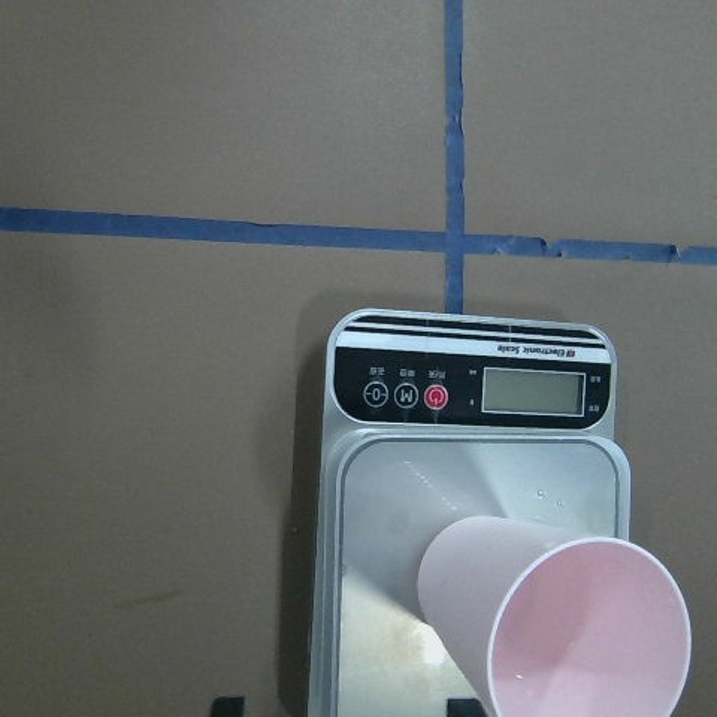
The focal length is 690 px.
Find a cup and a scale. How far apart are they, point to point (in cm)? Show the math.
Cup: pixel (559, 623), depth ≈ 28.9 cm
Scale: pixel (459, 417), depth ≈ 32.5 cm
Difference across the image ≈ 9.0 cm
Depth difference = 32.5 − 28.9 = 3.6 cm
Distance = √(difference across the image² + depth difference²) = √(9.0² + 3.6²) = 9.7 cm
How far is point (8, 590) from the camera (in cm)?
30.1
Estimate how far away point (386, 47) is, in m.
0.34
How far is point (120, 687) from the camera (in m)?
0.31
